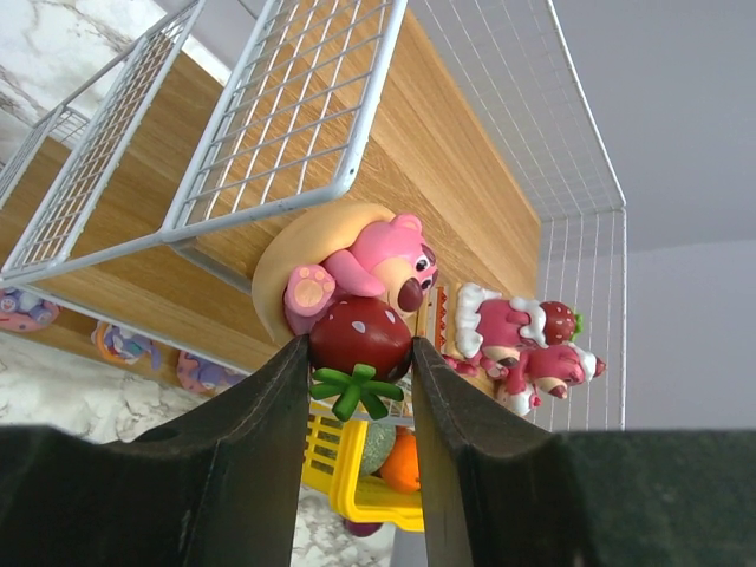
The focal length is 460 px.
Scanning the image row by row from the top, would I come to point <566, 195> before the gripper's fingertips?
yes
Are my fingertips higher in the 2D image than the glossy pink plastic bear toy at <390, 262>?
no
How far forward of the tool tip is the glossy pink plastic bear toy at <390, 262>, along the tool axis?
0.9 inches
